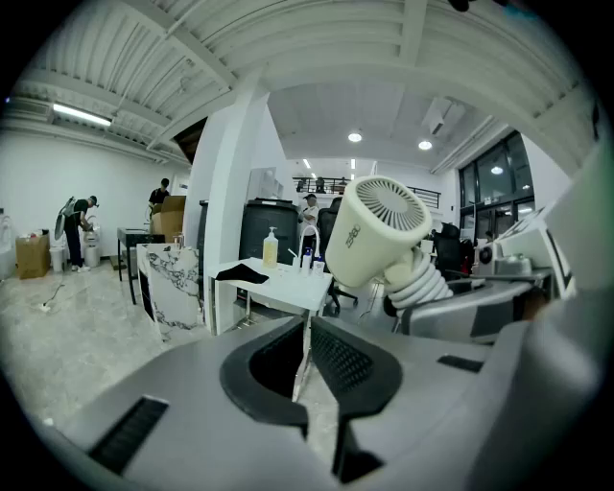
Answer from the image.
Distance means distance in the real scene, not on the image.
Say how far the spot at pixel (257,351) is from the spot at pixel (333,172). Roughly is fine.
25 feet
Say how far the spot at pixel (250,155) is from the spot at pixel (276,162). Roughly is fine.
8 feet
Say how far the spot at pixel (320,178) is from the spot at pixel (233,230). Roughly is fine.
21 feet
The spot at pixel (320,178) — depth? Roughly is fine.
22 feet
